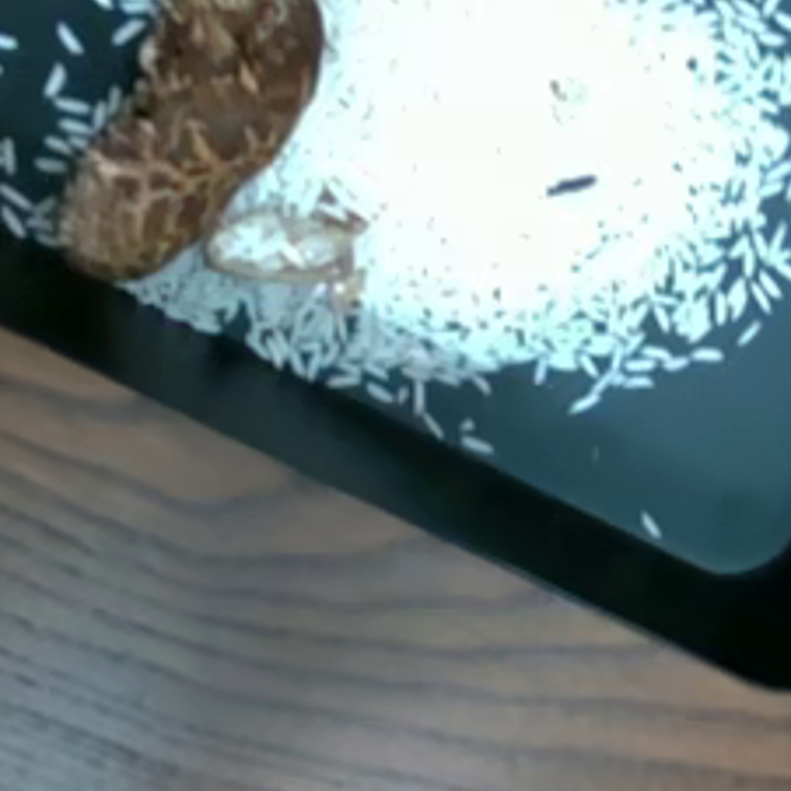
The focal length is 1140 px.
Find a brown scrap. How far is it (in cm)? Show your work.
Pixel: (197, 110)
Opposite edges: (131, 92), (270, 159)
Size in the image = sqrt((270 - 131)^2 + (159 - 92)^2) = 154 px
Real size: about 2.7 cm
Distance = focal length * real size / size in the image = 1140 * 2.7 / 154 = 20.0 cm
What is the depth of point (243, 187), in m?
0.212
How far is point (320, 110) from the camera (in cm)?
22.1
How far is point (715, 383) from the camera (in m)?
0.241
